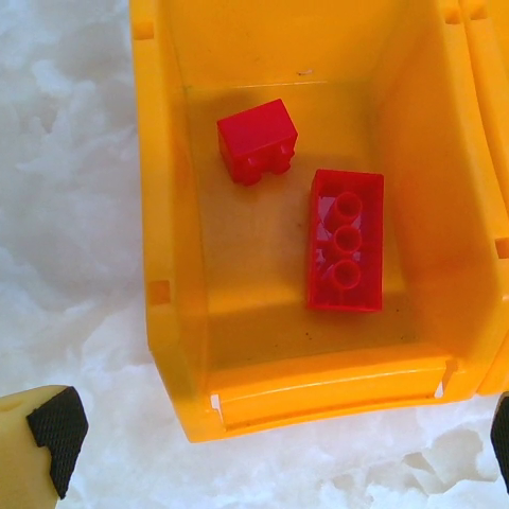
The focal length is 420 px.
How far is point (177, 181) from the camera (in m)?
0.15
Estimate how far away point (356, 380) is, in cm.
16.3
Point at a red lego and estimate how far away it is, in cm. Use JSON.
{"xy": [259, 137], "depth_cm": 18.6}
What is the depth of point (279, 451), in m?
0.20
